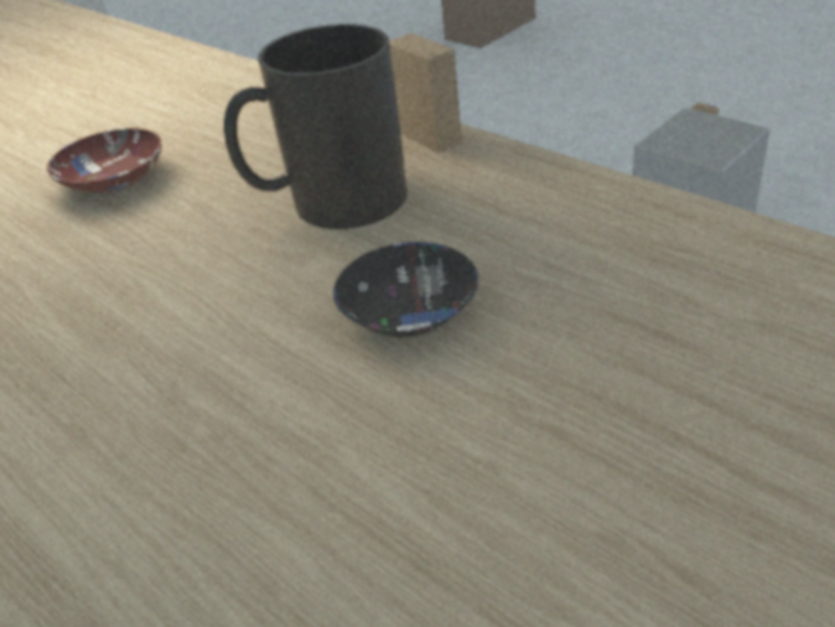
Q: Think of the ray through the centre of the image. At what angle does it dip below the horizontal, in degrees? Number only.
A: 39
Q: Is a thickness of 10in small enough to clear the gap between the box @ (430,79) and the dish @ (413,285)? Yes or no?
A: no
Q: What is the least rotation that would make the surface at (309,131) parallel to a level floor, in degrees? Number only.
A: 89
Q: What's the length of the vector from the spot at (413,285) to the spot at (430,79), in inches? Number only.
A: 7
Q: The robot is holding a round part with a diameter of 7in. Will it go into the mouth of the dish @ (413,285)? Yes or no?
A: no
